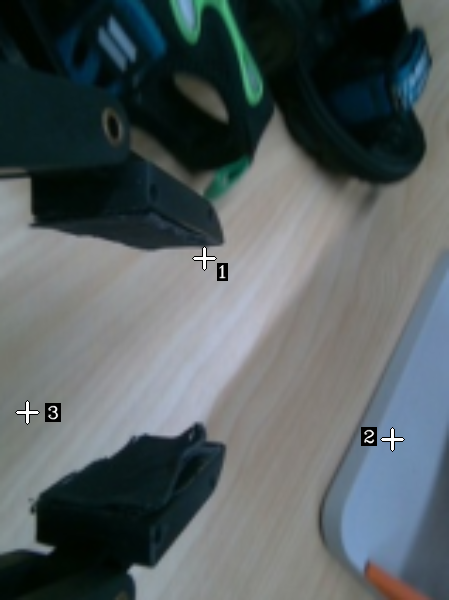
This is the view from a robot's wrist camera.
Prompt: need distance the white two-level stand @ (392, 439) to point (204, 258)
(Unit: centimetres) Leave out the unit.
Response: 14.8

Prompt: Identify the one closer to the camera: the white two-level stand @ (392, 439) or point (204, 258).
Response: point (204, 258)

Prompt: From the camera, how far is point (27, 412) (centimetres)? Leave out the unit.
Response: 14.4

